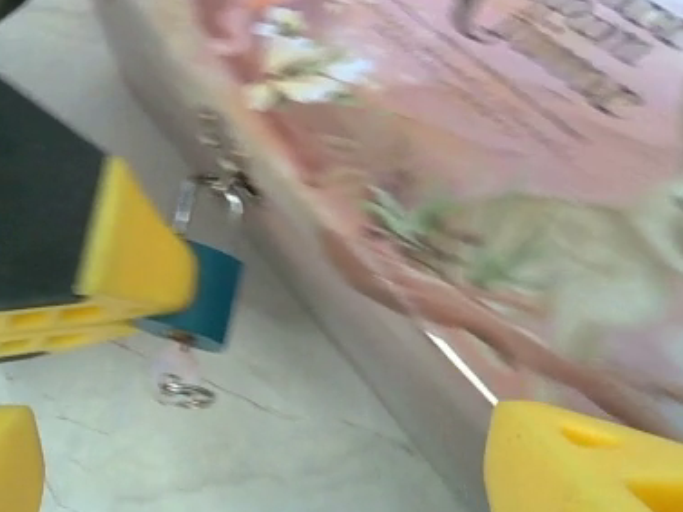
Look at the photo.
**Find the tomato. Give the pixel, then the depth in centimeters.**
I can't answer that: there isn't a tomato in the photo.

**Would you say the padlock @ 207,295 is less than 5 cm from the gripper's fingertips? Write 1 for yes and 0 for no.**
0

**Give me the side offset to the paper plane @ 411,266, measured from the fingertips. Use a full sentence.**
I can't spot any paper plane.

